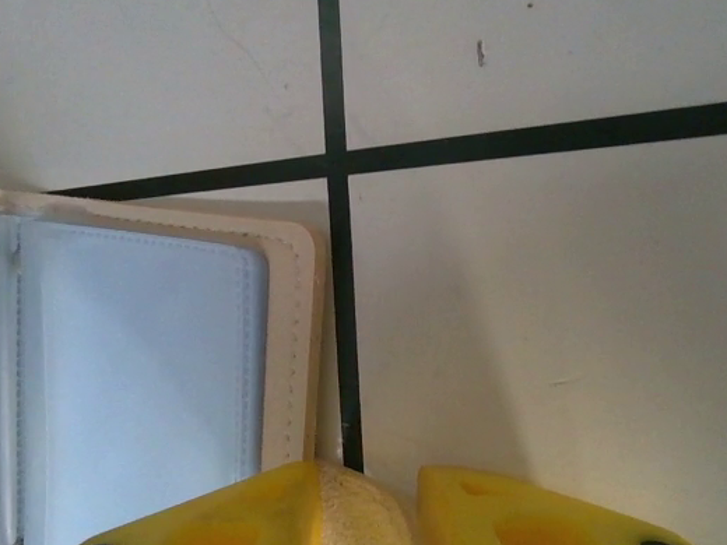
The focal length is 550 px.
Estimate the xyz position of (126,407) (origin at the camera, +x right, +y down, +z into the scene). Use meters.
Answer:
(-0.048, 0.028, 0.111)

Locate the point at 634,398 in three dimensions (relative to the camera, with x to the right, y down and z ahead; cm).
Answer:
(3.6, 1.7, 7.3)

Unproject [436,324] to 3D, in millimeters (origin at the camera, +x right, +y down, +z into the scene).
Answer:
(11, 8, 85)

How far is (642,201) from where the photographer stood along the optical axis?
71mm

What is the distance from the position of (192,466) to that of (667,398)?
8.3 centimetres

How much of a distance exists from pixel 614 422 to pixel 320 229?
0.172ft

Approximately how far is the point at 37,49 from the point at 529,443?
0.411 feet

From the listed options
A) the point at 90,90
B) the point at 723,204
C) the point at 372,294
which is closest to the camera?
the point at 723,204

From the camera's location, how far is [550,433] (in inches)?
3.09

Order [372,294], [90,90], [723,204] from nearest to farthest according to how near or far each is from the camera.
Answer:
1. [723,204]
2. [372,294]
3. [90,90]

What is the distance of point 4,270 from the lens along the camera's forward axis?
123mm

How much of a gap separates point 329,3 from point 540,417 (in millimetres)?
71

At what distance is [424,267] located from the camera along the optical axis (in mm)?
85

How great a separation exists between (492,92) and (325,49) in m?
0.029

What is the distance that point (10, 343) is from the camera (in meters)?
0.124

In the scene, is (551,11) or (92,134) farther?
(92,134)

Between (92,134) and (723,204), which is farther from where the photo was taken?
(92,134)

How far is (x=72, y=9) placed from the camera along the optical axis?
0.113m

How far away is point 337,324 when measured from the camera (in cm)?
9.2

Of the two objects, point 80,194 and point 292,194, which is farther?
point 80,194

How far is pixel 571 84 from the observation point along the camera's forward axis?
7.4cm

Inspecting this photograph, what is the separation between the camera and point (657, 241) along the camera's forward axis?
0.071 metres

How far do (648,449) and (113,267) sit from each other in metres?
0.098
